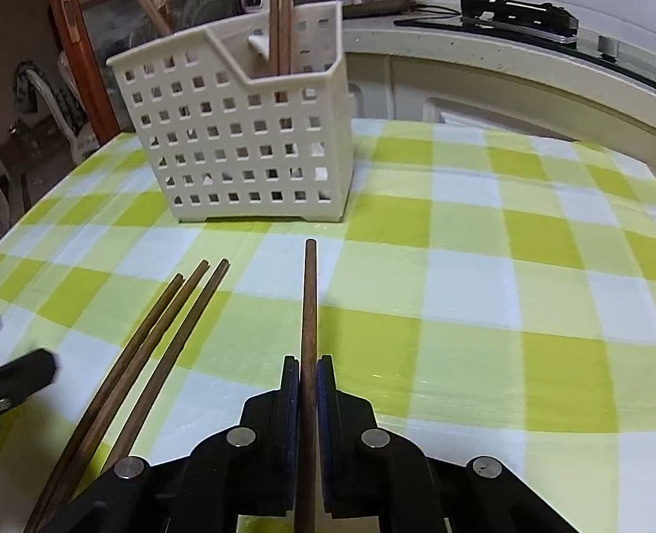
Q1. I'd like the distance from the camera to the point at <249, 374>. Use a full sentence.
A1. The scene depth at the point at <249, 374> is 17.1 centimetres.

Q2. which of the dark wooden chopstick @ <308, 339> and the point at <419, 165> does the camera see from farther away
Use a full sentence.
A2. Between the dark wooden chopstick @ <308, 339> and the point at <419, 165>, the one lying at greater depth is the point at <419, 165>.

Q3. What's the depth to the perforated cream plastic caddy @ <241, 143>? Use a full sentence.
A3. In camera coordinates, the perforated cream plastic caddy @ <241, 143> has a depth of 21.7 centimetres.

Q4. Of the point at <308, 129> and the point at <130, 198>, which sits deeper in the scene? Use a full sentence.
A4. As for the point at <308, 129> and the point at <130, 198>, the farther away is the point at <130, 198>.

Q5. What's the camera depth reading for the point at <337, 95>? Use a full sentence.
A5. The distance between the lens and the point at <337, 95> is 20.5 centimetres.

